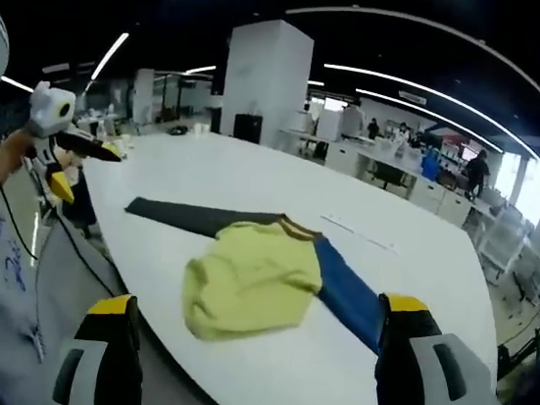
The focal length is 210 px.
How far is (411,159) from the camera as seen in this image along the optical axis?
6.548ft

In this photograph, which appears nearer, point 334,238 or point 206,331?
point 206,331

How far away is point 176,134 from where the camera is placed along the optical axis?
1555 mm

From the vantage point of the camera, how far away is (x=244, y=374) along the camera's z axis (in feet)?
0.706

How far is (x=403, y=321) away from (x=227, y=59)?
4015mm

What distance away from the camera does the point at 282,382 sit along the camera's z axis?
20.8 cm

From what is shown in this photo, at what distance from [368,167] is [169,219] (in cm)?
296.1

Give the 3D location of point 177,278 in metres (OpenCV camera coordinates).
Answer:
(-0.175, 0.146, 0.350)

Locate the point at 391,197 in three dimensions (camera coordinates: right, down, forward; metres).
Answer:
(0.645, -0.030, 0.968)

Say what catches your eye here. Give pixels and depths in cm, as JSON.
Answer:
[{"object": "shirt", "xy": [193, 217], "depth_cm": 54.4}]

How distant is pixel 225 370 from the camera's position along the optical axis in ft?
0.708

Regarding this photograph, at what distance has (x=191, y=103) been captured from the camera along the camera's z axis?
517.9cm

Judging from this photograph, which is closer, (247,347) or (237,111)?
(247,347)

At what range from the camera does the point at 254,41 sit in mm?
2535

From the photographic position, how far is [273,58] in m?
2.473

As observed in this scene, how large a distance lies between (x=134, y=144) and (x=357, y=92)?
6.220 m

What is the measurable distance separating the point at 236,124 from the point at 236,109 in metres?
0.419

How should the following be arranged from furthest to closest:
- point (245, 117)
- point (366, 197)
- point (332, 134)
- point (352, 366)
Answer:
point (245, 117) > point (332, 134) > point (366, 197) > point (352, 366)
